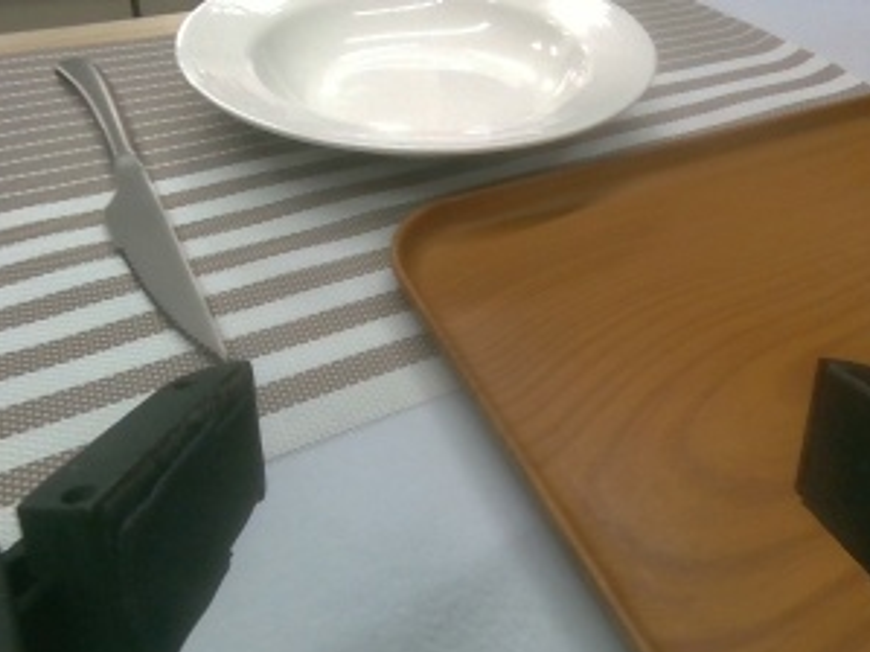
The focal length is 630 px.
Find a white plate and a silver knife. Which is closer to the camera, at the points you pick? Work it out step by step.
White plate: at (379, 77), depth ≈ 31.2 cm
Silver knife: at (144, 240), depth ≈ 22.5 cm
Comparison: 22.5 < 31.2
Closer: silver knife
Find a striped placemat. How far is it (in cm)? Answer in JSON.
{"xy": [33, 342], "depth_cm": 19.4}
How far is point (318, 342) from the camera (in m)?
0.200
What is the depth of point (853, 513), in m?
0.084
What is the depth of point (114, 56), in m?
0.327
